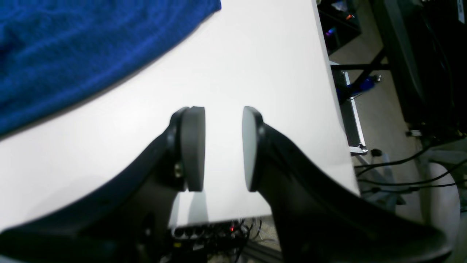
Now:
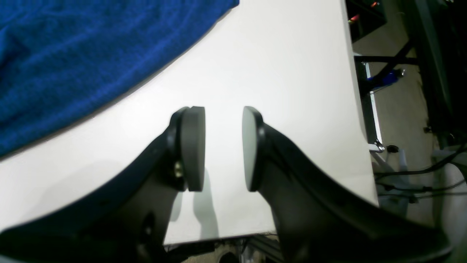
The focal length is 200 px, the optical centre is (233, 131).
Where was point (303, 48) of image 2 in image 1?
[282, 48]
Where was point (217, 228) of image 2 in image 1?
[206, 212]
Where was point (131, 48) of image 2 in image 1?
[120, 43]
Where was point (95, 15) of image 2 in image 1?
[86, 14]
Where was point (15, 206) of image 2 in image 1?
[4, 187]
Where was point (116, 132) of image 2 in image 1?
[106, 119]
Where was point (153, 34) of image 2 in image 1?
[141, 32]
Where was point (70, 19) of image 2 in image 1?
[62, 16]
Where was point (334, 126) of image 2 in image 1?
[314, 118]
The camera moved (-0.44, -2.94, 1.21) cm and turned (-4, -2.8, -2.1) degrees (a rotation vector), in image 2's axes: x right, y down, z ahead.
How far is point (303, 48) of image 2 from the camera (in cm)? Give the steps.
Match in image 1: (282, 48)
Lens distortion: small
With the camera's turn undone = (282, 48) rotated by (4, 2.8, 2.1) degrees = (298, 32)
Disparity in y = 32 - 48 = -16 px
Pixels from centre = 32 - 131 = -99 px
Depth = (focal length * move down - pixels from centre * move ahead) / disparity = (200 * (-2.94) - (-99) * 1.21) / (-16) = (-588 - (-119.79)) / (-16) = -468.21 / (-16) = 29.3 cm
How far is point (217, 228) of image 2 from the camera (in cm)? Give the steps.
Match in image 1: (206, 212)
Lens distortion: small
With the camera's turn undone = (206, 212) rotated by (4, 2.8, 2.1) degrees = (214, 195)
Disparity in y = 195 - 228 = -33 px
Pixels from centre = 195 - 131 = 64 px
Depth = (focal length * move down - pixels from centre * move ahead) / disparity = (200 * (-2.94) - 64 * 1.21) / (-33) = (-588 - 77.44) / (-33) = -665.44 / (-33) = 20.2 cm
